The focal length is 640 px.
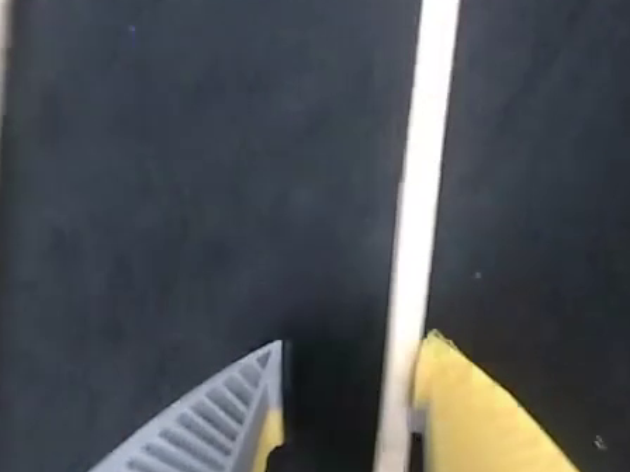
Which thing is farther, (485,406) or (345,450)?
(345,450)

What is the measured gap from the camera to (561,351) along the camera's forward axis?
147 mm

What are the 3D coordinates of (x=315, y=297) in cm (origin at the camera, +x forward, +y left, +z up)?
(14.3, 0.0, -1.4)

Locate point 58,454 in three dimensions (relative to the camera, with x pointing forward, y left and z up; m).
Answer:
(0.146, 0.059, -0.050)

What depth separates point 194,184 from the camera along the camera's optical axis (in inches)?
5.46

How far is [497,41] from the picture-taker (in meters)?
0.136

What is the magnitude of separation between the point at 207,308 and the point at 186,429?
0.140 ft

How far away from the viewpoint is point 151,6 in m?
0.134

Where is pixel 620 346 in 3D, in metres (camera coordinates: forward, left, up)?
(0.147, -0.071, -0.026)

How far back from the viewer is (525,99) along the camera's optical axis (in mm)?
138

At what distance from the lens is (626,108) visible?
13.9cm

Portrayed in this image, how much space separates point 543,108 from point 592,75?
0.040 feet

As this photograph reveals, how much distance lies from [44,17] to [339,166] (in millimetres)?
68

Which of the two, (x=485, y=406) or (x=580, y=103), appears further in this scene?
(x=580, y=103)

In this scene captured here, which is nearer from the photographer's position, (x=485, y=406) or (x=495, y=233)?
(x=485, y=406)

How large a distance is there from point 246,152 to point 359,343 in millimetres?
49

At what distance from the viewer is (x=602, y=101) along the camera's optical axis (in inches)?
5.46

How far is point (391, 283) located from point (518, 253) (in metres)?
0.029

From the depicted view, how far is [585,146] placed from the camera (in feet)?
0.459

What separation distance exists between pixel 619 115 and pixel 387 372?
0.076 m

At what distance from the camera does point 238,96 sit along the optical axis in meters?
0.136
